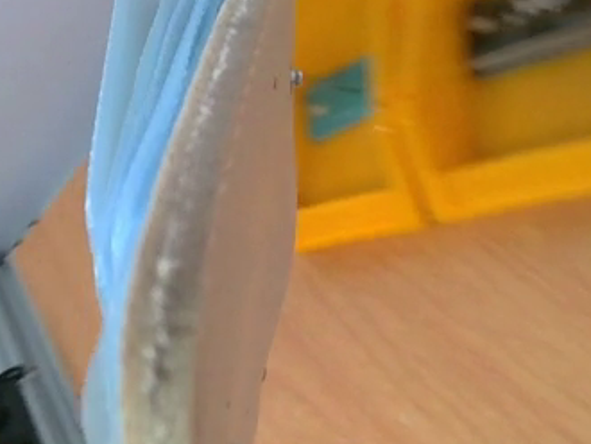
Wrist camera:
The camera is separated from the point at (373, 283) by 461mm.
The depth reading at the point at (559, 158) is 382mm.
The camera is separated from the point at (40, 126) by 744mm.
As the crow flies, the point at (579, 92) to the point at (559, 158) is 77mm.
